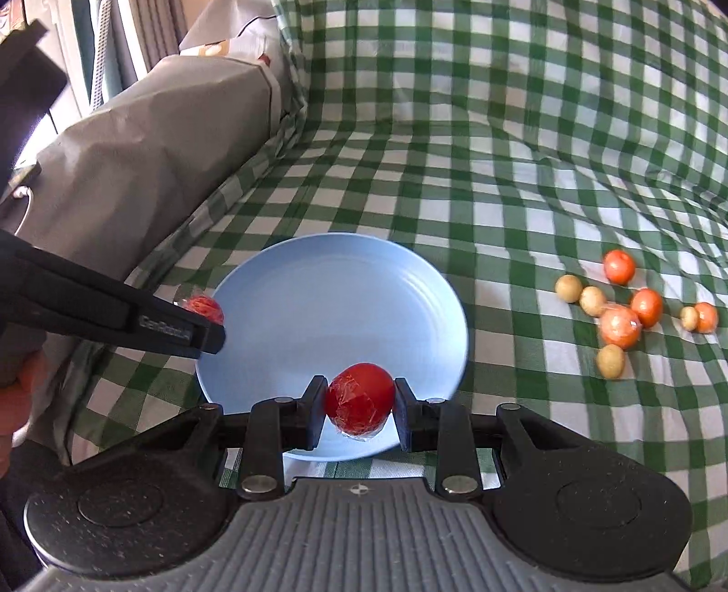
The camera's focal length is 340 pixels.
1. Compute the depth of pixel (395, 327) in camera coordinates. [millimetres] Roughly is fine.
about 259 mm
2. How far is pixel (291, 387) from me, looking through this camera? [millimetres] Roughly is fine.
about 230 mm
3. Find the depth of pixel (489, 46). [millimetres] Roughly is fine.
about 384 mm
